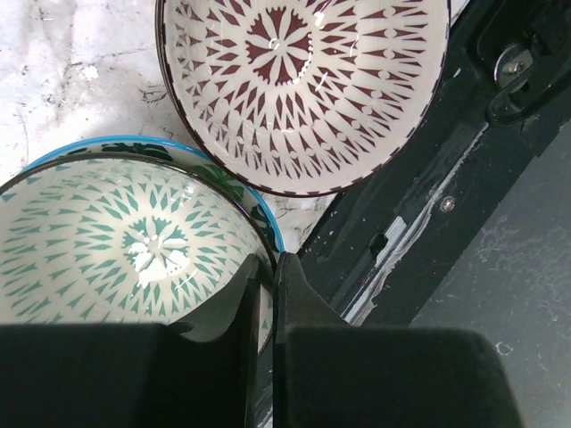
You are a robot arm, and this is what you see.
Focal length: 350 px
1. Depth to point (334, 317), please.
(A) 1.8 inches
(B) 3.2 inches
(B) 3.2 inches
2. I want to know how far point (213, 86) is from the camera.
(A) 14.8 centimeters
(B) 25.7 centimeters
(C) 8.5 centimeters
(A) 14.8 centimeters
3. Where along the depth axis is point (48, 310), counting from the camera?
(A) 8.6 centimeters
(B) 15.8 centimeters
(B) 15.8 centimeters
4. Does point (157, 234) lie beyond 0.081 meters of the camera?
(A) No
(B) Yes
(B) Yes
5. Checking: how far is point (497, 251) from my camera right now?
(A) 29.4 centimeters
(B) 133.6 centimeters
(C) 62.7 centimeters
(A) 29.4 centimeters
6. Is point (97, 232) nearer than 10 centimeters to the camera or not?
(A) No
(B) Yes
(A) No
